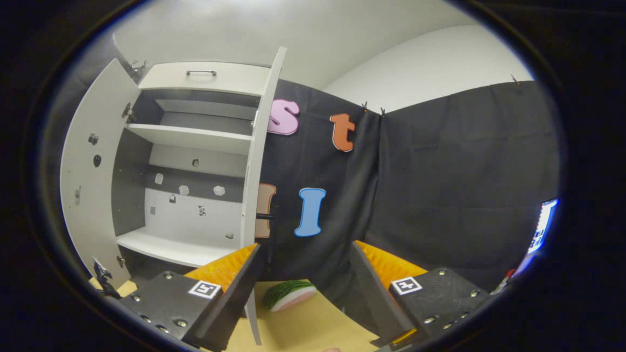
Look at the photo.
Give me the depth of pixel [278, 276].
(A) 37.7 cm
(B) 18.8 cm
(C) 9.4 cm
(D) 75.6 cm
(D) 75.6 cm
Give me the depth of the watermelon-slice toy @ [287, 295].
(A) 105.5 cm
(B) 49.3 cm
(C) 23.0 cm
(B) 49.3 cm
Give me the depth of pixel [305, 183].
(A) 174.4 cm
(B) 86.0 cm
(B) 86.0 cm
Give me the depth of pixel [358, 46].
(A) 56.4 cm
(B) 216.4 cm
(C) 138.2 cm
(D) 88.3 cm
(C) 138.2 cm
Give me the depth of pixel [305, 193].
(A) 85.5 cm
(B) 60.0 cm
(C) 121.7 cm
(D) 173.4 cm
(A) 85.5 cm
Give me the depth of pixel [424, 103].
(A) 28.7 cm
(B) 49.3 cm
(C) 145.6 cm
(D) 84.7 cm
(D) 84.7 cm
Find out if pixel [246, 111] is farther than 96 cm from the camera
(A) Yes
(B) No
(B) No
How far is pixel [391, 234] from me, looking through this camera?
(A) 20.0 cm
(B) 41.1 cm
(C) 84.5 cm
(C) 84.5 cm
